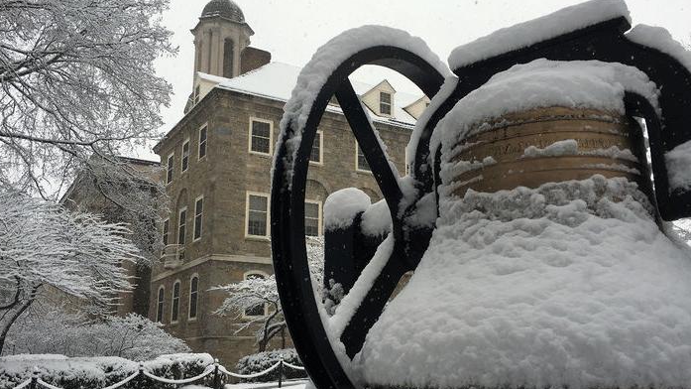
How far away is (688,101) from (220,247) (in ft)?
71.0

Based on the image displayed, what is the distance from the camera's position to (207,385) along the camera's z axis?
17.0 meters

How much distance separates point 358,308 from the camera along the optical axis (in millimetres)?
1601

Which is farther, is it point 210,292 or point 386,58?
point 210,292

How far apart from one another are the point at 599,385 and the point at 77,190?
42.0 ft

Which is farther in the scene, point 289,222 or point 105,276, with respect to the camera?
point 105,276

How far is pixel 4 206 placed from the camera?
1091cm

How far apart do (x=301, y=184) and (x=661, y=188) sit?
785 millimetres

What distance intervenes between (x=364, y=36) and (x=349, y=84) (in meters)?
0.17

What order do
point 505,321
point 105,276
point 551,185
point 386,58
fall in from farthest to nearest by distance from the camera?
point 105,276 → point 386,58 → point 551,185 → point 505,321

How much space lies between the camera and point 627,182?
4.40 feet

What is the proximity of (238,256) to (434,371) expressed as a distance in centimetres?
2168

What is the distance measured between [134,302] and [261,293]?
44.5 ft

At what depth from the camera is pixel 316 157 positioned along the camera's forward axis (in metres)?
24.3

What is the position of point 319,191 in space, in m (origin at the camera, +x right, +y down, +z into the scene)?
(-1.00, -0.13, 23.99)

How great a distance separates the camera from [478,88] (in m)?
1.48

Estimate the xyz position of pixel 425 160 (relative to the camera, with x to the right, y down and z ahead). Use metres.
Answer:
(0.23, -0.10, 1.75)

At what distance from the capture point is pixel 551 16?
1.45 metres

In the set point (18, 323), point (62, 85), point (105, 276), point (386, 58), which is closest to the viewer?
point (386, 58)

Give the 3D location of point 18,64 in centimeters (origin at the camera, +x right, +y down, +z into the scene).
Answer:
(-529, -209, 1012)

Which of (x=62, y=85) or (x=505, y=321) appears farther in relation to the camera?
(x=62, y=85)

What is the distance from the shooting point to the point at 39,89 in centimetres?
1050

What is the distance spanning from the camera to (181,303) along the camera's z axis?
2440 cm
